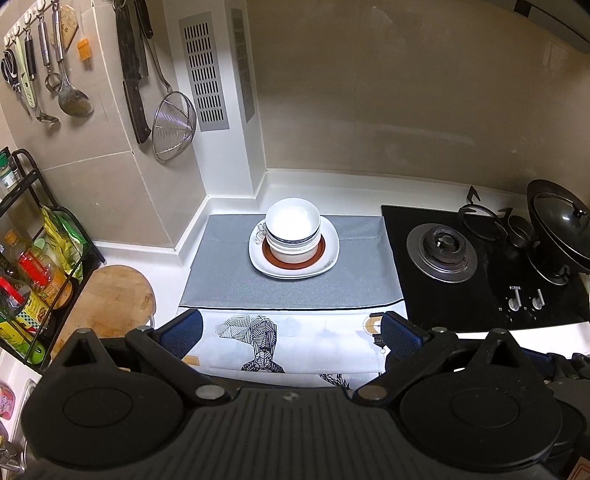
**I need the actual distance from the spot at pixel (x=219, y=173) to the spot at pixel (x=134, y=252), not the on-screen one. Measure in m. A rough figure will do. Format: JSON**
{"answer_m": 0.32}

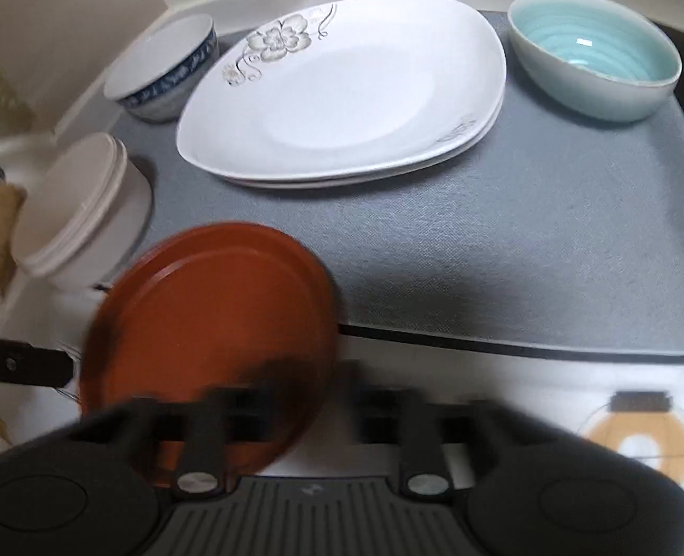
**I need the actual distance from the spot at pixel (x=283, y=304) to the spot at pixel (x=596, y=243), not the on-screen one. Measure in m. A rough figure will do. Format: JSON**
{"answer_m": 0.16}

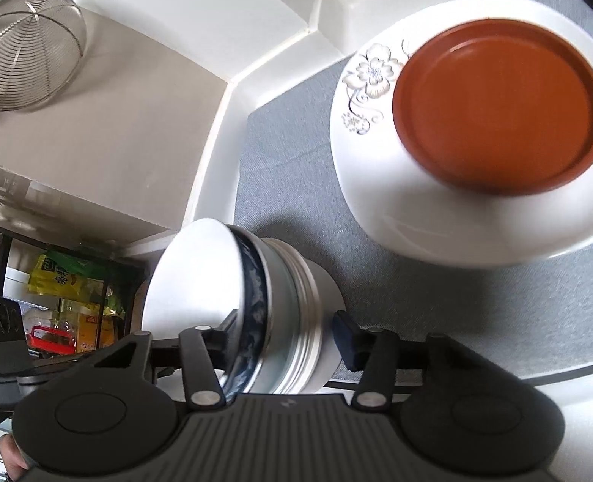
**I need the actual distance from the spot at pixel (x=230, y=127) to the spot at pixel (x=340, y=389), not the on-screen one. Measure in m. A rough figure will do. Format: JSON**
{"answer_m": 0.32}

